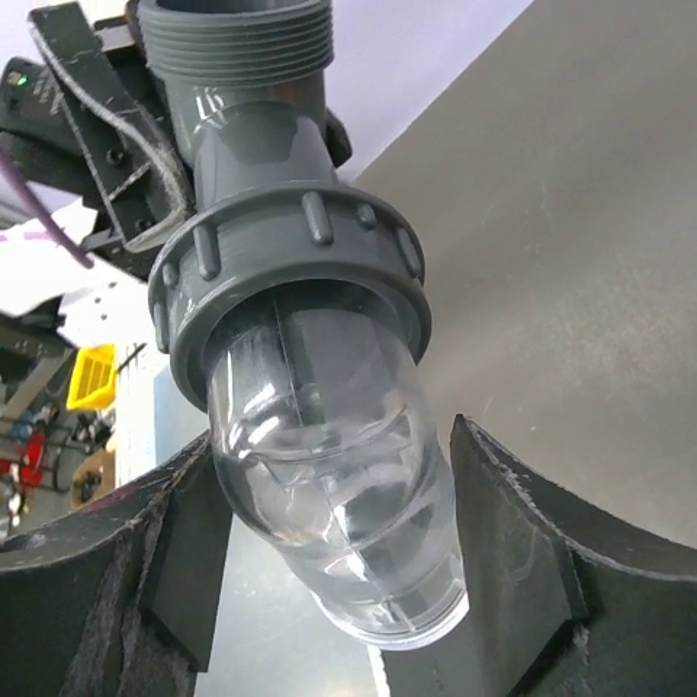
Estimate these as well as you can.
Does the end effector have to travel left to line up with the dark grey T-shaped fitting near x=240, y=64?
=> Yep.
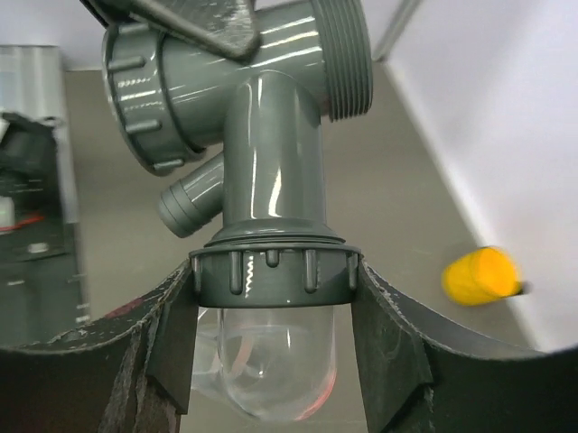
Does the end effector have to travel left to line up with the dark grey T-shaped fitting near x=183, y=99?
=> Yep.
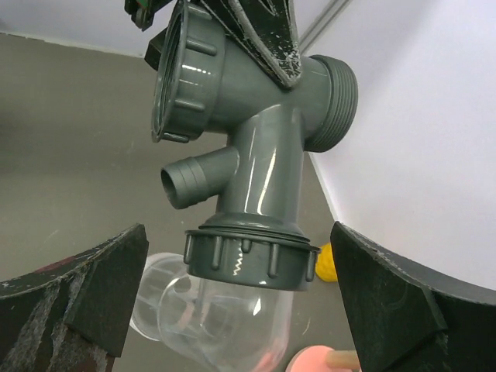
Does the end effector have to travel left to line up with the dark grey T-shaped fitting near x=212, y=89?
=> Yep.
